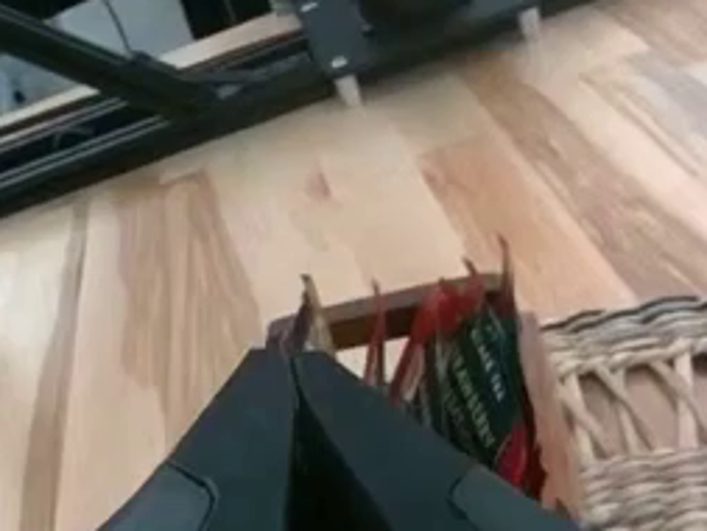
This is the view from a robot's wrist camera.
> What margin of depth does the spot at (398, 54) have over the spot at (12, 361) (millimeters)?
About 106 mm
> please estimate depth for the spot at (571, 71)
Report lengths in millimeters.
About 482 mm
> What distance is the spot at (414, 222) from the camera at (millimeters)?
About 412 mm
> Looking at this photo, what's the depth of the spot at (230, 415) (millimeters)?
About 85 mm
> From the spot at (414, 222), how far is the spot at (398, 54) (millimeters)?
About 142 mm
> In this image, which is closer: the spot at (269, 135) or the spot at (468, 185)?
The spot at (468, 185)
